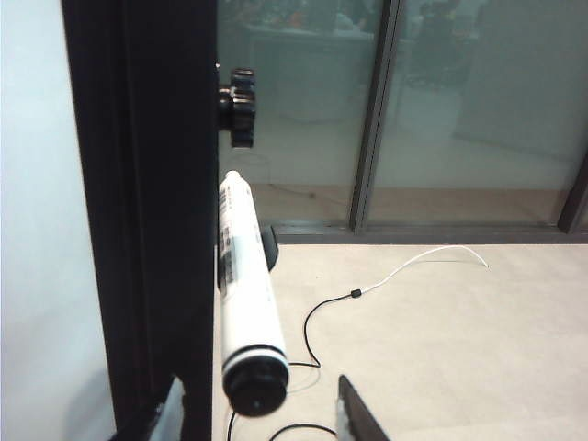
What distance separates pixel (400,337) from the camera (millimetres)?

1368 mm.

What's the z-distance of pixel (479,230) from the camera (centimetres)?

The depth is 199.1 cm.

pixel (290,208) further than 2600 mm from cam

No

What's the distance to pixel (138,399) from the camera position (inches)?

The camera is 5.9 in from pixel (138,399).

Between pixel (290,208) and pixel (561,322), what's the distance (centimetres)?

About 111.1 cm, straight-line.

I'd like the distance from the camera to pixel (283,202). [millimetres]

I'd say 1789 mm.

